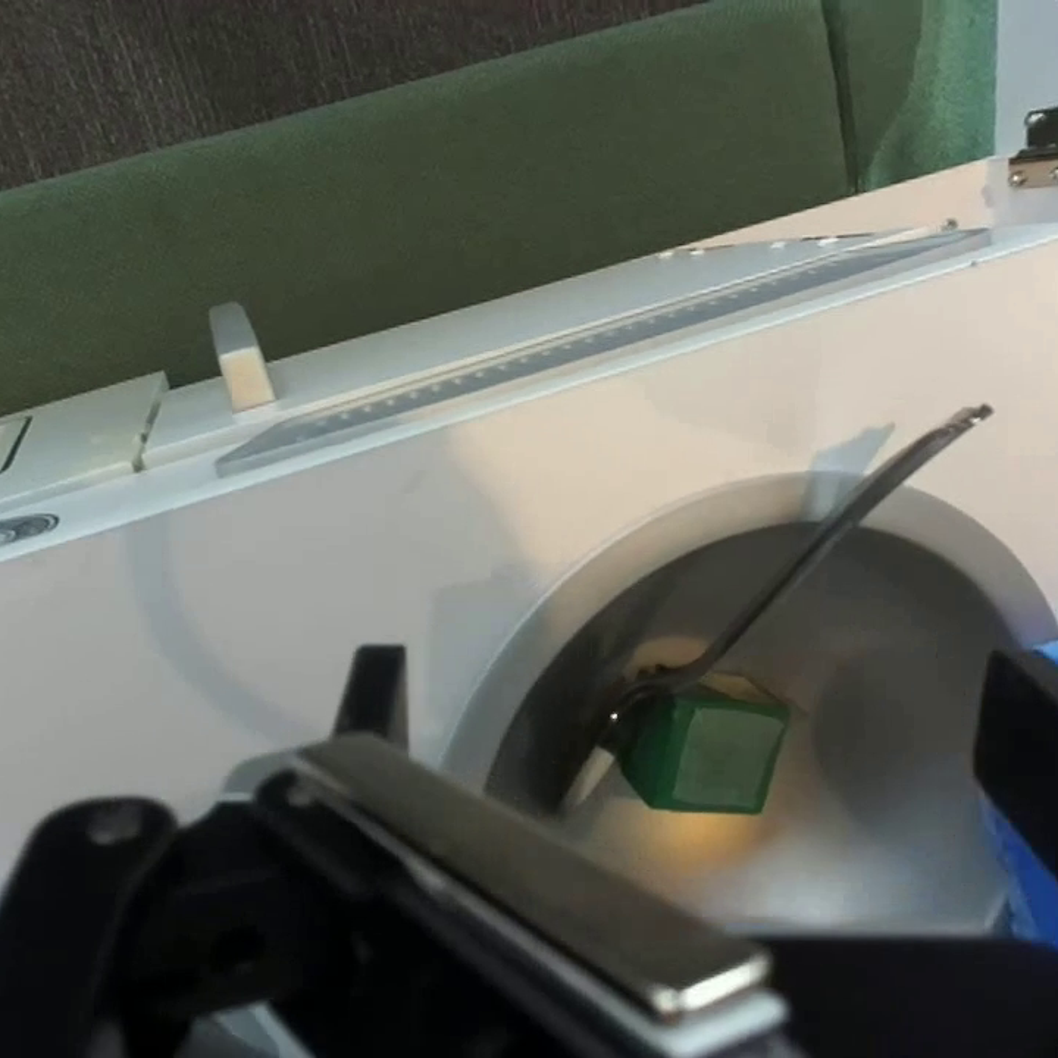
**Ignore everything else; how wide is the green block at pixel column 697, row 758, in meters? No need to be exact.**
0.04 meters

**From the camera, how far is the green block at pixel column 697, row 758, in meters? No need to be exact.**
0.28 meters

